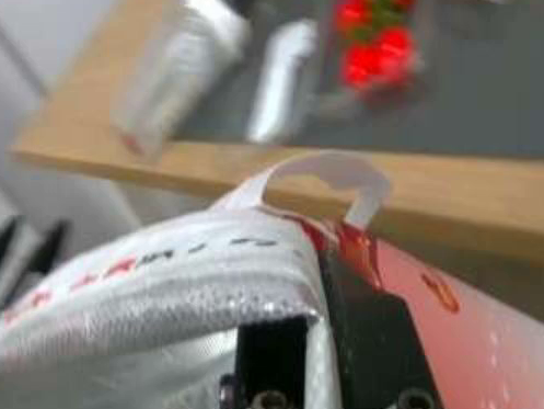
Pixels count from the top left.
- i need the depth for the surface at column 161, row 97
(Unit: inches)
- around 20.7 in
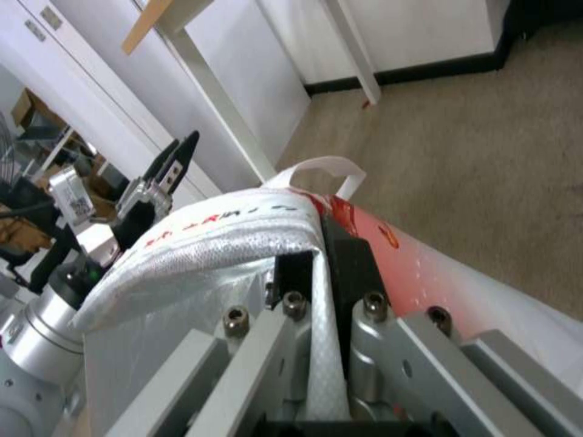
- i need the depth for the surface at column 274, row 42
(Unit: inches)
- around 54.3 in
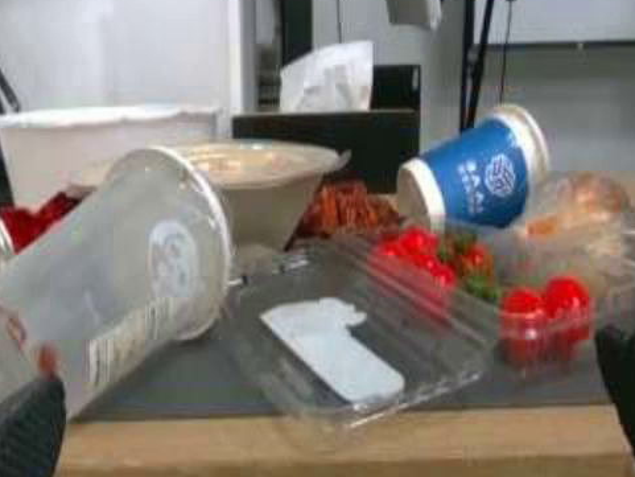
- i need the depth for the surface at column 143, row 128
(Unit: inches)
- around 20.8 in
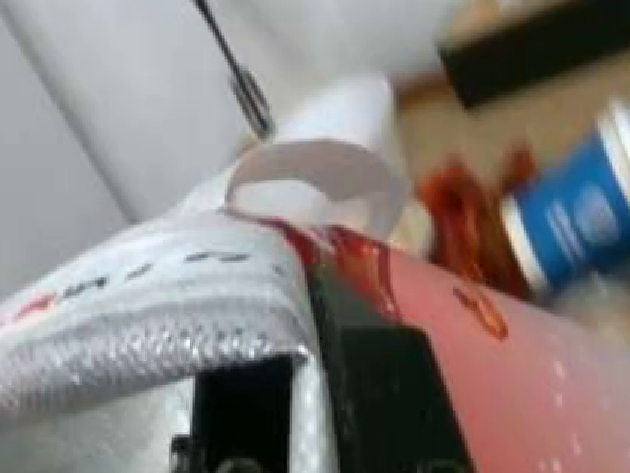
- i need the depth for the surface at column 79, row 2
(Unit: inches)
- around 50.2 in
